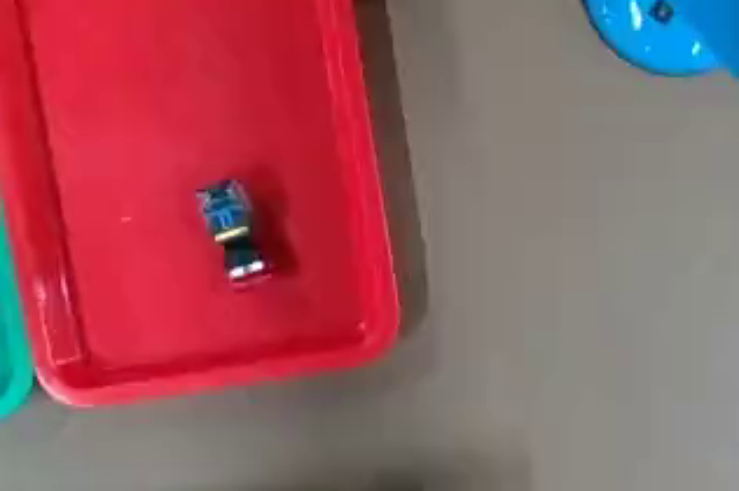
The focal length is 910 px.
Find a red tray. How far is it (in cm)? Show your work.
Pixel: (169, 50)
Edge pixels: (0, 175), (367, 116)
Size in pixels = √((367 − 0)² + (175 − 116)²) = 372 px
Physical size ≈ 26.0 cm
Distance from the camera = focal length × physical size ÷ size in pixels = 910 × 26.0 ÷ 372 = 63.6 cm
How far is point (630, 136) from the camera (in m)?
0.654
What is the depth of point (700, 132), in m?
0.654
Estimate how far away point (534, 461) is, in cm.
67.7
